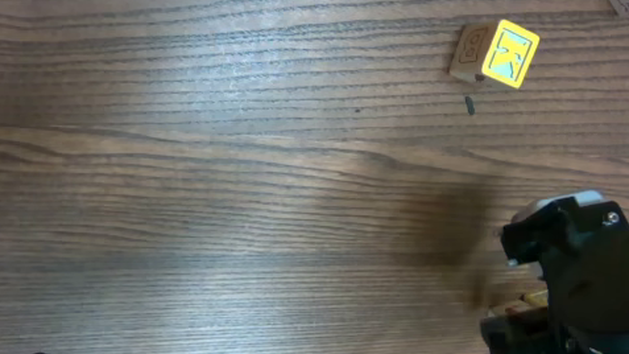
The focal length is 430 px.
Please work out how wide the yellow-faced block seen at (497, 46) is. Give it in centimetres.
4.1 centimetres.

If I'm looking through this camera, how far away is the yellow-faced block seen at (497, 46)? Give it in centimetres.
23.4 centimetres.

